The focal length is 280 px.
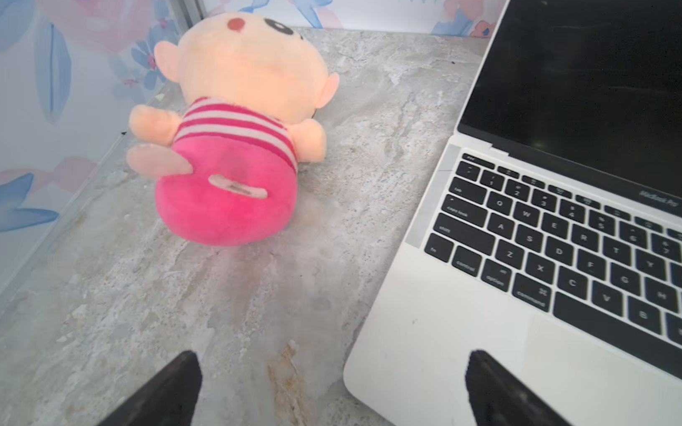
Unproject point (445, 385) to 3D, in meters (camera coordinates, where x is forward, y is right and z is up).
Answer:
(0.156, 0.056, -0.087)

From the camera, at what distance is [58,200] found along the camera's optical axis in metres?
0.27

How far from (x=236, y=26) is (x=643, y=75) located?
281mm

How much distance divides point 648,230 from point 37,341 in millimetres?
416

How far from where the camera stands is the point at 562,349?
0.537 ft

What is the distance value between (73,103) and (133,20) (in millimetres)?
132

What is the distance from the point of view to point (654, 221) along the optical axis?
0.675ft

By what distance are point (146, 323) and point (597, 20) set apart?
1.159ft

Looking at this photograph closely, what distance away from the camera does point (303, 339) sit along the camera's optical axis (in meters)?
0.17

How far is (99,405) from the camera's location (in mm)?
158

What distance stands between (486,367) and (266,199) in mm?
133

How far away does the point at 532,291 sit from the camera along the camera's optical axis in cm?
18.0

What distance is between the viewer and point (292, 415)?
15.4 centimetres

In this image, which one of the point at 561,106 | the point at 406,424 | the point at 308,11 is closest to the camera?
the point at 406,424

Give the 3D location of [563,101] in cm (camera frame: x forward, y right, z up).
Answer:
(21.3, 16.7, 7.9)

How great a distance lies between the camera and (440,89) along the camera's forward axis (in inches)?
11.99

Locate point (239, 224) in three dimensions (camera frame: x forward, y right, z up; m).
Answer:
(0.169, -0.062, -0.006)

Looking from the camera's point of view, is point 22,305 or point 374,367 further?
point 22,305

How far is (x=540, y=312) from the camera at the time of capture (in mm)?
174

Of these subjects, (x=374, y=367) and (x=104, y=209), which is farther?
(x=104, y=209)

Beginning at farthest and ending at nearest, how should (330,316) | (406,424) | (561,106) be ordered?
(561,106)
(330,316)
(406,424)

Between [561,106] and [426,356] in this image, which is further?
[561,106]

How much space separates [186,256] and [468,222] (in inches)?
8.24
